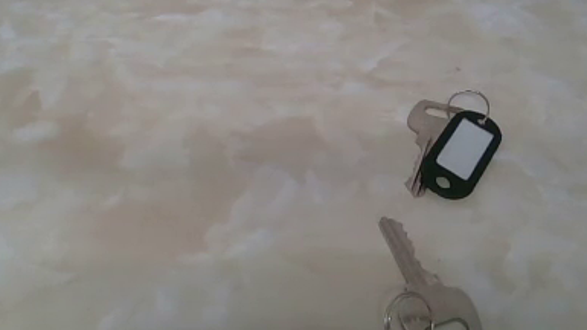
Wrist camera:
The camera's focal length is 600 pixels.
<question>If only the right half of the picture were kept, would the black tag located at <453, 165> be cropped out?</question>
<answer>No</answer>
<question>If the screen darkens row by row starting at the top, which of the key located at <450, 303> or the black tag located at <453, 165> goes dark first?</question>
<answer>The black tag</answer>
